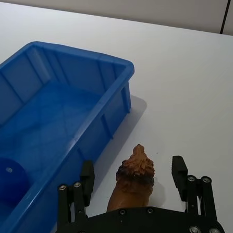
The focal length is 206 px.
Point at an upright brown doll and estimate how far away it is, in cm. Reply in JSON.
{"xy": [132, 188], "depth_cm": 16.4}
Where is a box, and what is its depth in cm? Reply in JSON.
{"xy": [81, 55], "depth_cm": 27.0}
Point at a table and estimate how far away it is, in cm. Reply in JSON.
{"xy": [221, 92], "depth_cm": 29.3}
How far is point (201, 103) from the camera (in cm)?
28.6
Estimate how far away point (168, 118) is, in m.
0.276
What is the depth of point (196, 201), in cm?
13.2
